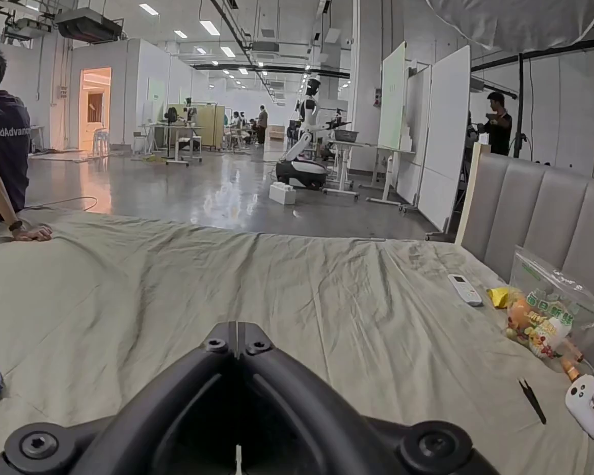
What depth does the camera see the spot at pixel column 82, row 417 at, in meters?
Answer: 0.247 m
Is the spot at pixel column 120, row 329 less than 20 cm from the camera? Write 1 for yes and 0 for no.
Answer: 0
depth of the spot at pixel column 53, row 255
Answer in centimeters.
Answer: 57.0 cm
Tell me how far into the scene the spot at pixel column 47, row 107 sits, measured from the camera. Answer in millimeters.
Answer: 4602 mm
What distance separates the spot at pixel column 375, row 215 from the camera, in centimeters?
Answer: 320.1 cm
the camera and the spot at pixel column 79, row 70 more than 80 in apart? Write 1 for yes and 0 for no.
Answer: 1
